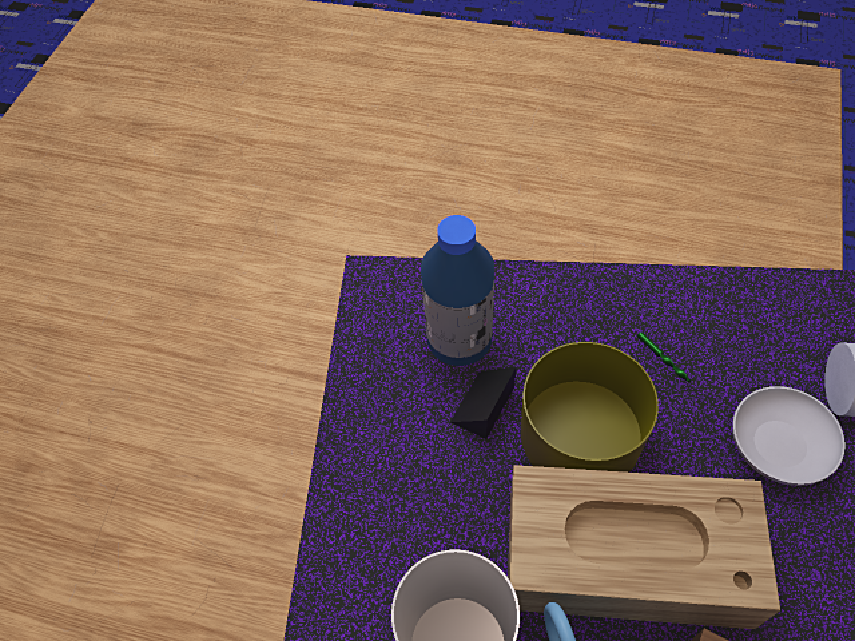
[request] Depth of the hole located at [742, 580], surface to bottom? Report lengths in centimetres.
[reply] 1.2
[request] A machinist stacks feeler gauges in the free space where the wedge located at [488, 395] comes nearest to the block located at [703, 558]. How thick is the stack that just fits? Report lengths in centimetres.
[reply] 5.3
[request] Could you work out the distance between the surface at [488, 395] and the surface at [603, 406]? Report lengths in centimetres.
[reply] 10.5
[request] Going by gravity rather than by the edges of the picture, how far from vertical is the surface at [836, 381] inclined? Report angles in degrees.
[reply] 0
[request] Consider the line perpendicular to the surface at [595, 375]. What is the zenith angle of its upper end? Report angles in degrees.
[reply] 88
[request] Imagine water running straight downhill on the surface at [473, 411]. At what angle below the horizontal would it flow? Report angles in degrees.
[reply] 47
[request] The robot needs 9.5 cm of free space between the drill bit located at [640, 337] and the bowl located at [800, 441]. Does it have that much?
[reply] No
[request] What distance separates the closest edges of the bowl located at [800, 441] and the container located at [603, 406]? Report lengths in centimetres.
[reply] 7.2
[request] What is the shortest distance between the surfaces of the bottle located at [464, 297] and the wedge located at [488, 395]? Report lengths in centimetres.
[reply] 1.1
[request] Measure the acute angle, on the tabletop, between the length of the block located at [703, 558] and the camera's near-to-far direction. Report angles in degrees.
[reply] 81
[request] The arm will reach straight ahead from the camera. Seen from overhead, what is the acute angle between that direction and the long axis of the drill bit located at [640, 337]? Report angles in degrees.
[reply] 32
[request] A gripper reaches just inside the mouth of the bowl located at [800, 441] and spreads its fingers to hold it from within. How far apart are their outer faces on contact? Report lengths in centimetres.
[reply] 8.5
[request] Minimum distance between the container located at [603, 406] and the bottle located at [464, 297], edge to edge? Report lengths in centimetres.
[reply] 6.1
